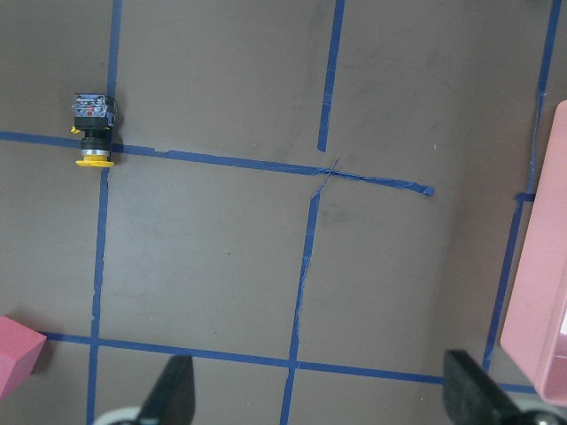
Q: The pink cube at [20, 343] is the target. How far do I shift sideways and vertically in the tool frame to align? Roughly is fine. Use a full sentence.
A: Aligning the claw with the pink cube at [20, 343] in gripper coordinates takes 32 centimetres to the left and 12 centimetres down.
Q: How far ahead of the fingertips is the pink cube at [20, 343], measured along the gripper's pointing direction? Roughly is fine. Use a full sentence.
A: The along-axis distance from the fingertips to the pink cube at [20, 343] works out to 29 centimetres.
